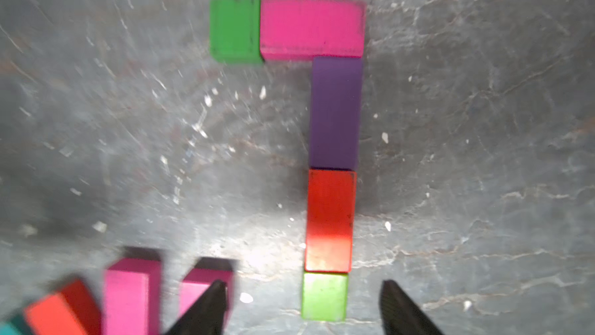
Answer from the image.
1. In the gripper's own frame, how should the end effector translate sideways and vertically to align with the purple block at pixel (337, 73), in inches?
0.6in to the right, 2.9in up
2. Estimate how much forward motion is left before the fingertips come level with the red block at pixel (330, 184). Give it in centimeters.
5.4cm
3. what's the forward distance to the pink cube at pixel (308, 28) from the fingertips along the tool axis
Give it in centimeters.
8.5cm
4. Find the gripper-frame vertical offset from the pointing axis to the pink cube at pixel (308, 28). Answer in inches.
3.7in up
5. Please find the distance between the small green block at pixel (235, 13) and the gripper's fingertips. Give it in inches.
5.5in
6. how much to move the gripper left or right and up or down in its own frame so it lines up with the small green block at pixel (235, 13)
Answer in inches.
1.7in to the left, 4.0in up
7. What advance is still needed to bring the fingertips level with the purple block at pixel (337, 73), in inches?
3.0in
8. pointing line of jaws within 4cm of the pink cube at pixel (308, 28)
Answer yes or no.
no
